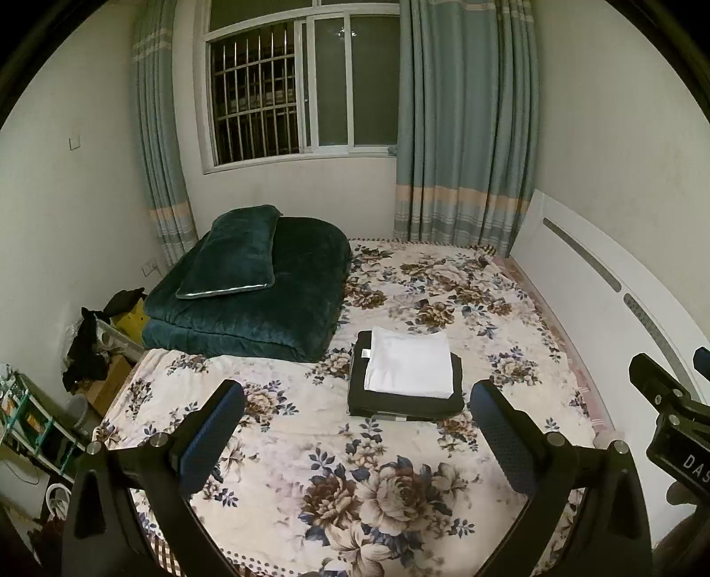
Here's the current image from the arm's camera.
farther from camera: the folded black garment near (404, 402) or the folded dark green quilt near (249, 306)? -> the folded dark green quilt
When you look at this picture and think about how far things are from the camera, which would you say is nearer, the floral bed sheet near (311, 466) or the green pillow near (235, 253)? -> the floral bed sheet
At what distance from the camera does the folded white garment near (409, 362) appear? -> 779 millimetres
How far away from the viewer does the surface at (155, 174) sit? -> 1703 millimetres
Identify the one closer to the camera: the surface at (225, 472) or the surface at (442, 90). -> the surface at (225, 472)
